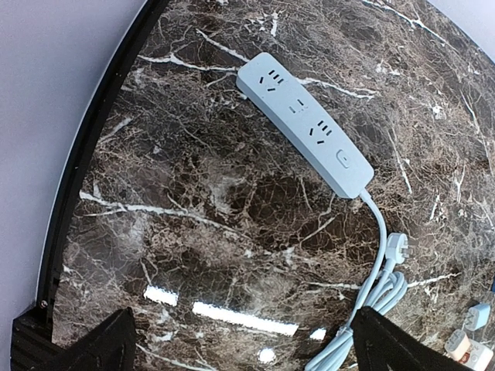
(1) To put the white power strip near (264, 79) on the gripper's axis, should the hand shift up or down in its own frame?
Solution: Up
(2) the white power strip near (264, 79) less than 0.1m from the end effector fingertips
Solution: No
